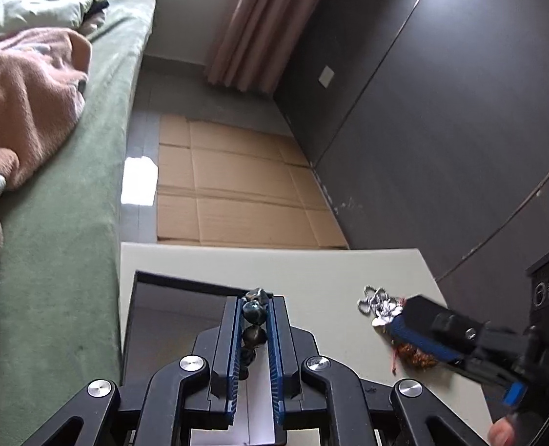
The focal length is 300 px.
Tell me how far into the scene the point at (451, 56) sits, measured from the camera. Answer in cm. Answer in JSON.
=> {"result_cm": 70.2}
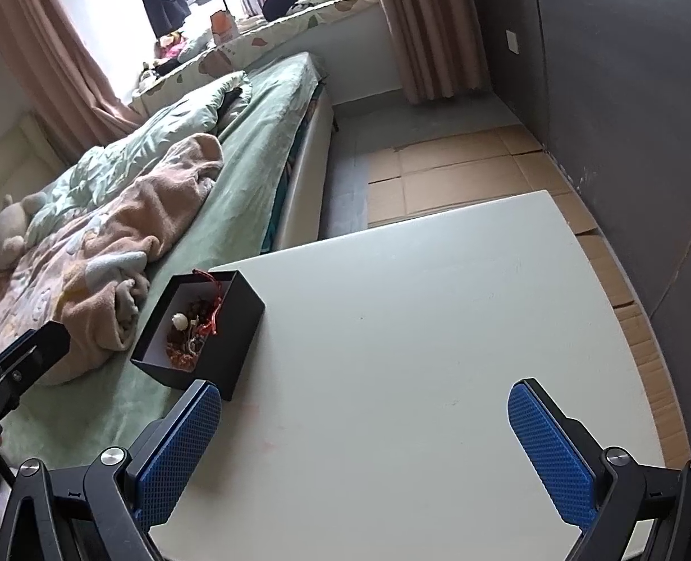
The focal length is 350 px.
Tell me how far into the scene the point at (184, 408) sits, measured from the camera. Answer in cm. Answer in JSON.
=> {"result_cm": 8.9}
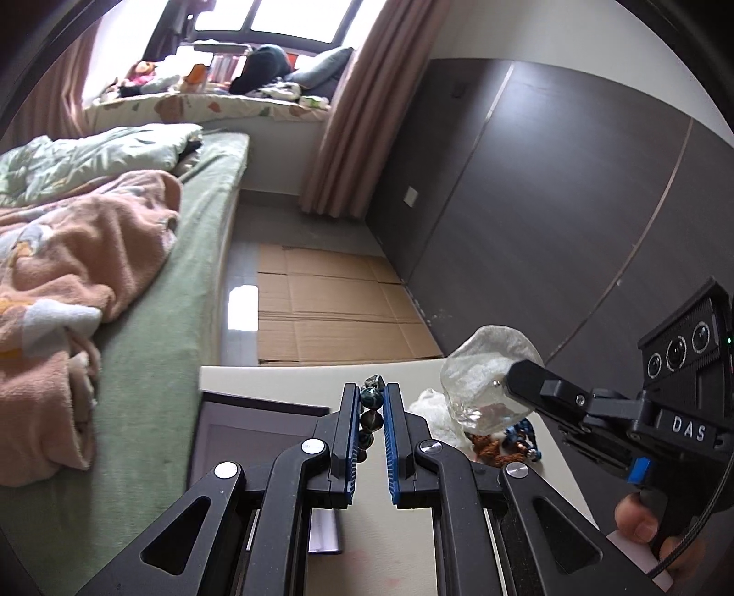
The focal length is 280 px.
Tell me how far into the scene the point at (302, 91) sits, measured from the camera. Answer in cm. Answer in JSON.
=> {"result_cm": 121.5}
